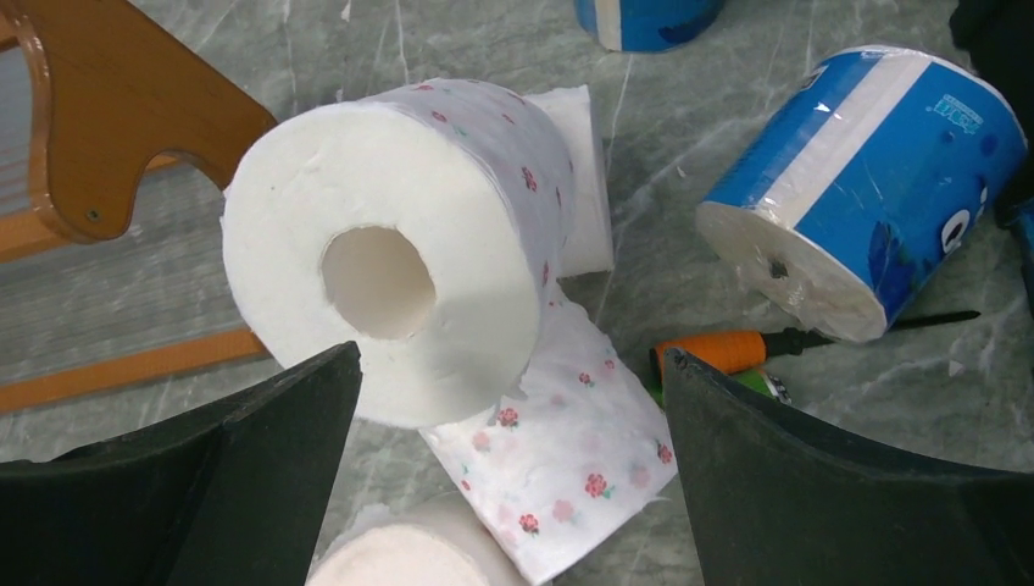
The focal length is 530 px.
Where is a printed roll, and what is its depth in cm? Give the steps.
Pixel: (877, 165)
Edge pixels: (780, 110), (949, 252)
Size in the image = sqrt((949 - 780)**2 + (252 - 110)**2) = 221 px
Actual size ~ 10.0 cm
Distance = focal length * actual size / size in the image = 530 * 10.0 / 221 = 24.0 cm
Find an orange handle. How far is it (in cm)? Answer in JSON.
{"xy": [730, 350], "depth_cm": 30.3}
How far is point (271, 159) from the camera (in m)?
0.157
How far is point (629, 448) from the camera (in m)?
0.237
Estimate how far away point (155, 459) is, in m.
0.071
